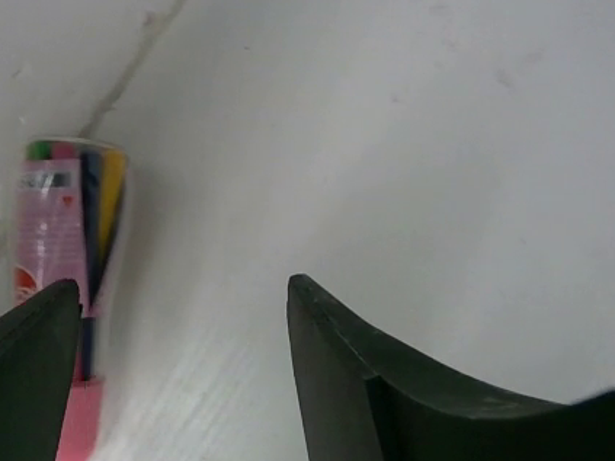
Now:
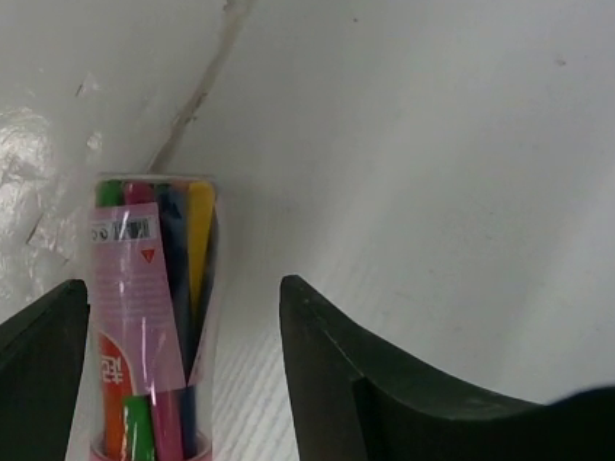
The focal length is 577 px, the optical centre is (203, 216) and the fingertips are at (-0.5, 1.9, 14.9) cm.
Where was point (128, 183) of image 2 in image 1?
[56, 143]
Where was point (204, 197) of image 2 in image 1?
[117, 161]
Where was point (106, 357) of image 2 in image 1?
[22, 288]
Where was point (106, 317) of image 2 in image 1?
[24, 253]
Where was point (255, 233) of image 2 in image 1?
[155, 206]
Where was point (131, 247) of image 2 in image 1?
[54, 194]
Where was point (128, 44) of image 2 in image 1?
[61, 41]
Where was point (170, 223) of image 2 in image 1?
[88, 176]
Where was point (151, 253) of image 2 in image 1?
[71, 200]
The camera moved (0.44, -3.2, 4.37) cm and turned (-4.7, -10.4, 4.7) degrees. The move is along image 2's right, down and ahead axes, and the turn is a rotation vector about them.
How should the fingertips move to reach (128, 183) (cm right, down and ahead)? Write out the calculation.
Same point in image 1: (56, 143)
Lens distortion: small
Corrected for the turn = (56, 143) rotated by (4.7, 10.4, -4.7) degrees = (155, 105)
Disparity in y = 105 − 183 = -78 px
Pixels from centre = 105 − 216 = -111 px
Depth = (focal length × move down − pixels from centre × move ahead) / disparity = (577 × (-3.2) − (-111) × 4.37) / (-78) = (-1846.4 − (-485.07)) / (-78) = -1361.33 / (-78) = 17.5 cm
Right of the camera = (x − centre x) × depth / focal length = (128 − 203) × 17.5 / 577 = -2.3 cm
Down from the camera = (y − centre y) × depth / focal length = (183 − 216) × 17.5 / 577 = -1.0 cm
From the fingertips = (right, down, depth) − fingertips = (-2.3, -1.0, 17.5) − (-0.5, 1.9, 14.9) = (-1.8, -2.9, 2.6) cm
Would the fingertips close on that exact spot? no
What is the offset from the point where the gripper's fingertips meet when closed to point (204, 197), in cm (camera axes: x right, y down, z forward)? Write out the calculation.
Same point in image 1: (117, 161)
Lens distortion: small
Corrected for the turn = (117, 161) rotated by (4.7, 10.4, -4.7) degrees = (216, 117)
Disparity in y = 117 − 197 = -80 px
Pixels from centre = 117 − 216 = -99 px
Depth = (focal length × move down − pixels from centre × move ahead) / disparity = (577 × (-3.2) − (-99) × 4.37) / (-80) = (-1846.4 − (-432.63)) / (-80) = -1413.77 / (-80) = 17.7 cm
Right of the camera = (x − centre x) × depth / focal length = (204 − 203) × 17.7 / 577 = 0.0 cm
Down from the camera = (y − centre y) × depth / focal length = (197 − 216) × 17.7 / 577 = -0.6 cm
From the fingertips = (right, down, depth) − fingertips = (0.0, -0.6, 17.7) − (-0.5, 1.9, 14.9) = (0.5, -2.5, 2.8) cm
Would the fingertips close on that exact spot? no
